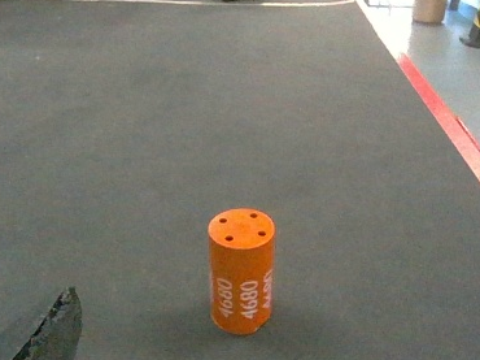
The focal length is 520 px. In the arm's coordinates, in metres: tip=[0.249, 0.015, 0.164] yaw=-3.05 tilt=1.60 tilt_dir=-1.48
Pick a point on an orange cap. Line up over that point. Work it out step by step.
Orange cap: pixel (241, 270)
Going straight down, the gripper lands: below the image
Gap right in the image ≈ -0.011 m
Gap up in the image ≈ 0.197 m
Image right, in the arm's axes = (cos(yaw), sin(yaw)) = (cos(-3.05), sin(-3.05)) = (-0.996, -0.091)
Image up, in the arm's axes = (-sin(yaw), cos(yaw)) = (0.091, -0.996)
Move = gap right × image right + gap up × image up = -0.011 × (-0.996, -0.091) + 0.197 × (0.091, -0.996) = (0.029, -0.195) m
Target = tip + move = (0.249, 0.015) + (0.029, -0.195) = (0.278, -0.180) m
Distance to move = √(0.029² + (-0.195)²) = 0.197 m
Lined up before the move (within 0.02 m)? 0.197 ≥ 0.02, so no
